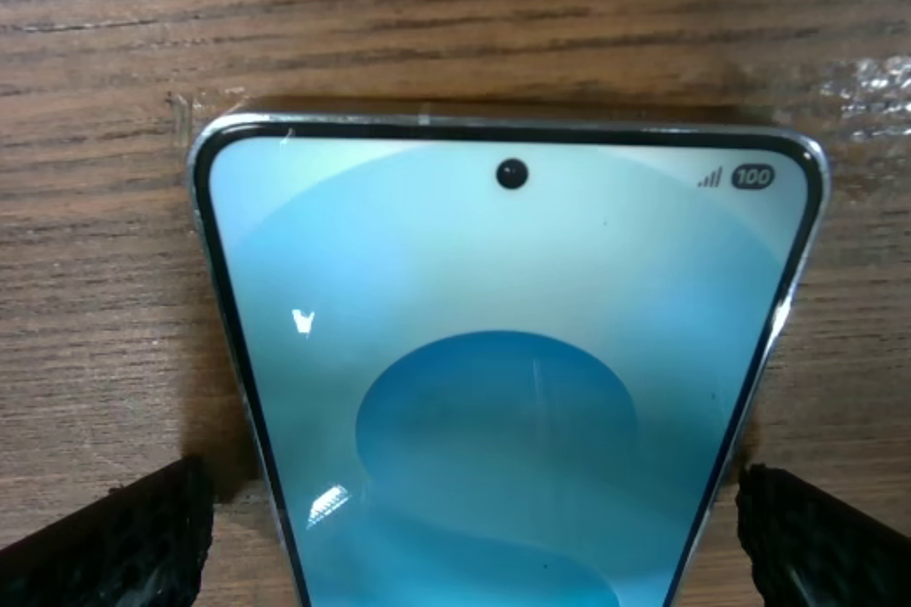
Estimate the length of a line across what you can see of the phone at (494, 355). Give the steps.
Physical size ~ 7.1 cm
Endpoints: (233, 355), (766, 355)
Size in the image = 766 - 233 = 533 px
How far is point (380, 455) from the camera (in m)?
0.08
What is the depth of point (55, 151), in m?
0.07
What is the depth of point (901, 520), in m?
0.11
